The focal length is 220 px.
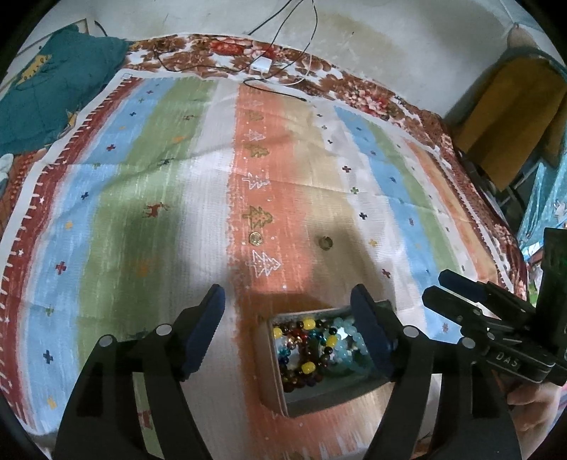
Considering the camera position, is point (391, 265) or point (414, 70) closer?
point (391, 265)

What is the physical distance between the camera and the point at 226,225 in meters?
0.271

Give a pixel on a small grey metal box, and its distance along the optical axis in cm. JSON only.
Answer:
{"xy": [275, 382], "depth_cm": 13.9}

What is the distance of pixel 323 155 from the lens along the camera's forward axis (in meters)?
0.429

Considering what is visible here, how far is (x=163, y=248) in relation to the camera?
22.3cm

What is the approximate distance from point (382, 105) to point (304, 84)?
1.300 ft

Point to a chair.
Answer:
(510, 116)

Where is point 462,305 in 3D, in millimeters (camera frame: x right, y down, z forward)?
(127, 52, 114)

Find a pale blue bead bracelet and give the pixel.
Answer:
(345,341)

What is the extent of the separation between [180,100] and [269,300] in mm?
466

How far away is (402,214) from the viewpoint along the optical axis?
16.46 inches

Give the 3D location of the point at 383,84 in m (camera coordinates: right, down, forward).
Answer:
(0.496, -0.775, 0.852)

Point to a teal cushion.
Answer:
[46,96]

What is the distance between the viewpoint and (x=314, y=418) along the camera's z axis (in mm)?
172

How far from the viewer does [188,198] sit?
0.886 ft

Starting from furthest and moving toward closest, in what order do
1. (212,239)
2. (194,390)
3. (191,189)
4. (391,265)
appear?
(391,265) > (191,189) > (212,239) > (194,390)

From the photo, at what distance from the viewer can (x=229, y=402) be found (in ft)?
0.520

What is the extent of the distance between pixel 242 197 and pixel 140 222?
147mm

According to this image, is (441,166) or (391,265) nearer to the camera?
(391,265)

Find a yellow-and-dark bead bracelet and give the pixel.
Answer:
(307,354)

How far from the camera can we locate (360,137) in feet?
1.827

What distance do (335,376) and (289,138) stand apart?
425 mm
